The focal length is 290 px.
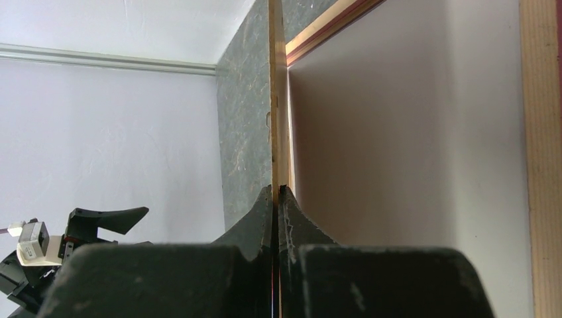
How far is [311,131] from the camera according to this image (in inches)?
15.30

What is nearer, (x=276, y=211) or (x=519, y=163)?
(x=276, y=211)

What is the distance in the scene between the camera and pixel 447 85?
21.1 centimetres

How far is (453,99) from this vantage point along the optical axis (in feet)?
0.68

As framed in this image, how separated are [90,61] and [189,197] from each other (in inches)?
18.94

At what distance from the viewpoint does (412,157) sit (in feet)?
0.80

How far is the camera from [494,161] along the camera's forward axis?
18.5cm

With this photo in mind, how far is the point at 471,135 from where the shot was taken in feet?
0.65

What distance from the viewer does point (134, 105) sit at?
85.6cm

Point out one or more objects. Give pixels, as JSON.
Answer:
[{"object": "thin board", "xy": [277, 99]}]

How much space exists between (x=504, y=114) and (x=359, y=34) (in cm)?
16.5

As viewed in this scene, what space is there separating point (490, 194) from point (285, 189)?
0.482ft

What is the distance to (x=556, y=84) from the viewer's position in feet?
0.51

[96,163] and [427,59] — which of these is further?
[96,163]

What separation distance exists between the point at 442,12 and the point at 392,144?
0.360 feet

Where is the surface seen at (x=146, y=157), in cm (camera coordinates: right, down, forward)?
(-40.2, -0.8, 86.0)

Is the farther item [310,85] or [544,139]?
[310,85]

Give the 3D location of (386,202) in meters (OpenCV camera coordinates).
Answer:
(0.101, 0.040, 0.271)
